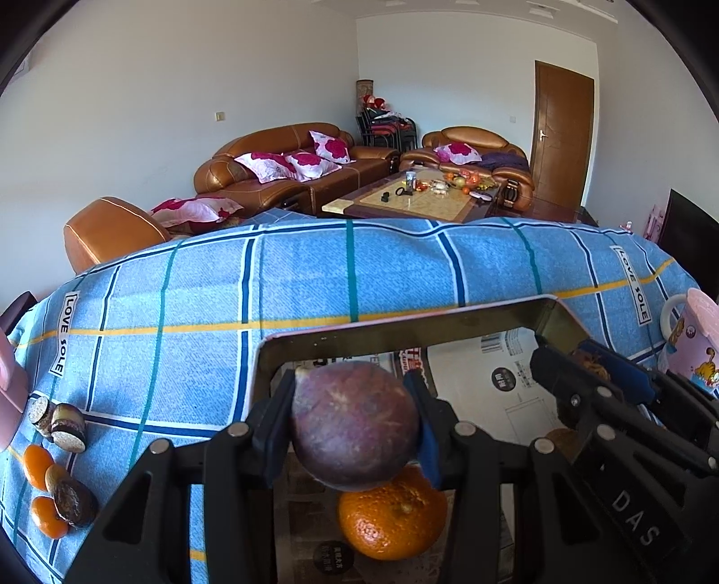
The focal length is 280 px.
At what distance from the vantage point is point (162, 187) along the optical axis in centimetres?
168.3

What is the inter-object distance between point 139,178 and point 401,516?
241.4cm

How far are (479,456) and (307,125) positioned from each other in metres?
3.230

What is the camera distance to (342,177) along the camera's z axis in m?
2.153

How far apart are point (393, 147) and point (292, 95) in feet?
4.860

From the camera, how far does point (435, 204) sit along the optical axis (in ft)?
4.359

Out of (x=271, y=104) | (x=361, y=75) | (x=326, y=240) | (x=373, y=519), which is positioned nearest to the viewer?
(x=373, y=519)

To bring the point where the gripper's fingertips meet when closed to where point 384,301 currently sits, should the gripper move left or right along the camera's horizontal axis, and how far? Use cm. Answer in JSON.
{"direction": "right", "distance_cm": 2.3}

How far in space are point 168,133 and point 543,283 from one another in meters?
2.520

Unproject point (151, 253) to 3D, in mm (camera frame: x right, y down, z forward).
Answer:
(-191, -51, 208)

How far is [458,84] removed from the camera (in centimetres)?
263.6

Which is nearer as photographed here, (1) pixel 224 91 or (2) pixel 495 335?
(2) pixel 495 335

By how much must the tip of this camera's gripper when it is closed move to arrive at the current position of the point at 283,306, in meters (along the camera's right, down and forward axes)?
(-0.048, -0.036, 0.059)

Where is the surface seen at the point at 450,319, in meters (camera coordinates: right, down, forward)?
(0.060, 0.007, 0.159)

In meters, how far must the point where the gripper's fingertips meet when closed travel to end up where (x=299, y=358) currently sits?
0.044

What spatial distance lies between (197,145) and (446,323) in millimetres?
2564

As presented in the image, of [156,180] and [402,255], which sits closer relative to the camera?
[402,255]

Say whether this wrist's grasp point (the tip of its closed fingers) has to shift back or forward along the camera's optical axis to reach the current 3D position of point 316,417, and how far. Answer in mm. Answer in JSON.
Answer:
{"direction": "back", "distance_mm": 53}

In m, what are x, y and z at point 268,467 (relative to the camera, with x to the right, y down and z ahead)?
(-0.024, 0.046, 0.067)

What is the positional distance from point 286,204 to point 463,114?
3.035 metres

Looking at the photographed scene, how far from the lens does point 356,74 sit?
10.010 ft

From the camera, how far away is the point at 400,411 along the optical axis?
0.080 meters

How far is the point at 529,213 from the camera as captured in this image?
256.2 cm

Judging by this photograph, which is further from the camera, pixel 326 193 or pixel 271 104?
pixel 271 104

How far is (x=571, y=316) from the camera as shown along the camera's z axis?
14.0 cm

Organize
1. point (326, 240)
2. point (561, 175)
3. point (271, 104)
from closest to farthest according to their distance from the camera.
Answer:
1. point (326, 240)
2. point (271, 104)
3. point (561, 175)

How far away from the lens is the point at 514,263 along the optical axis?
0.198 metres
